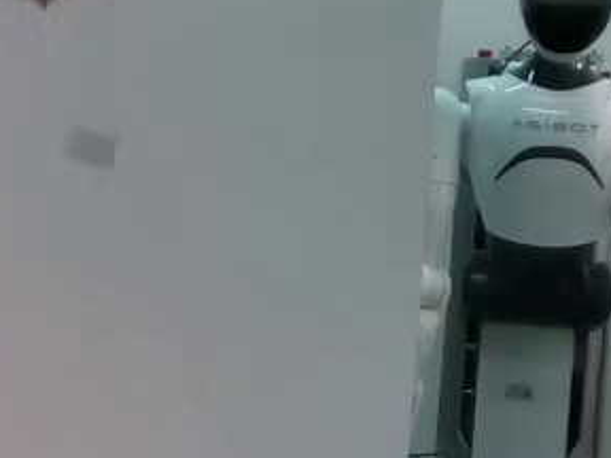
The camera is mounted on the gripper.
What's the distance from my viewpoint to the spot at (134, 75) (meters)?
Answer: 0.765 m.
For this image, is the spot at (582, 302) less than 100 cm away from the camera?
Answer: No.
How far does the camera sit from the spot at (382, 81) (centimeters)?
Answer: 75.5 cm.
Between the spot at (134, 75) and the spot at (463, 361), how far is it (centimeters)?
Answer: 182.4 cm.
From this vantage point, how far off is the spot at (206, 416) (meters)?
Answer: 0.769 m.
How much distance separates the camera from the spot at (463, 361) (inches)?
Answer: 98.8 in.
